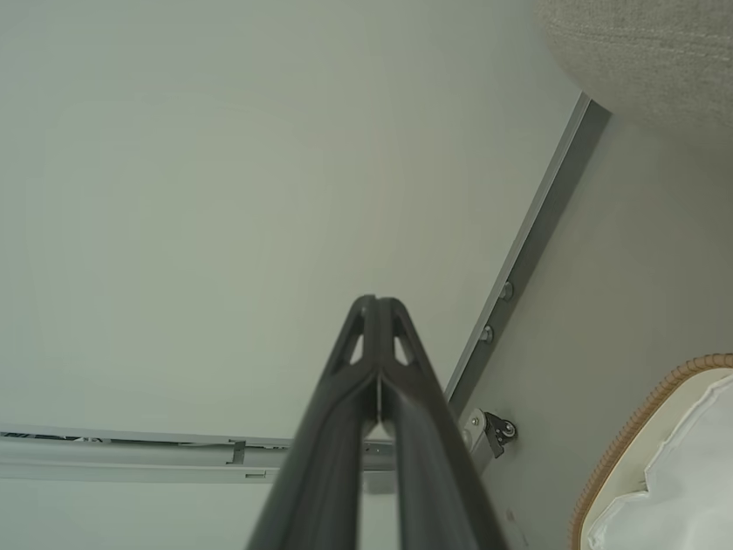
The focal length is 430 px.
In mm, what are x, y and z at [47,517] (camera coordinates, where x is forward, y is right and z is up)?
(624, -483, -367)

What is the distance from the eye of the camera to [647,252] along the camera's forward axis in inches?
22.29

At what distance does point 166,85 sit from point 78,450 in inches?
25.10

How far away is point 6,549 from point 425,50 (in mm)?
902

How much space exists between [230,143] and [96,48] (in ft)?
0.617

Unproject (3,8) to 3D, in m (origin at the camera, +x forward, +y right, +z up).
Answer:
(0.463, -0.417, 0.306)

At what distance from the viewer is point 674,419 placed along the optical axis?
0.374 metres

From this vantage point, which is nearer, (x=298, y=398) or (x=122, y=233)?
(x=122, y=233)

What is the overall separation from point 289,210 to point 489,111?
12.83 inches

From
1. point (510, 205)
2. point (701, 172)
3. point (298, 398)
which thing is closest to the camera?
point (701, 172)

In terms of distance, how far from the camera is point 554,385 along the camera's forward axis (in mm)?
702

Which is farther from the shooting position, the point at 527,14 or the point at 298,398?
the point at 298,398

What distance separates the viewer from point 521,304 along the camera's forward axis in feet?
2.677

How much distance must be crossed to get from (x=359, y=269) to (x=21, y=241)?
501 millimetres

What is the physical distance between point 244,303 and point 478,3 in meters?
0.557

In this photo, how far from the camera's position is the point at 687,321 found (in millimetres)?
498

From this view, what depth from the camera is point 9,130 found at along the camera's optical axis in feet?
1.719

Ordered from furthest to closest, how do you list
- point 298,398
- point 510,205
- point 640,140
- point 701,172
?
point 298,398 → point 510,205 → point 640,140 → point 701,172

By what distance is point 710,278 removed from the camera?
1.567ft

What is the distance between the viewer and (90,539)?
618 millimetres

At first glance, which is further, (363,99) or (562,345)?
(562,345)

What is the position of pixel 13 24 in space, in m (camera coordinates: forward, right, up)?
(0.473, -0.411, 0.293)

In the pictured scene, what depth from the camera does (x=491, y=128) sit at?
0.626m
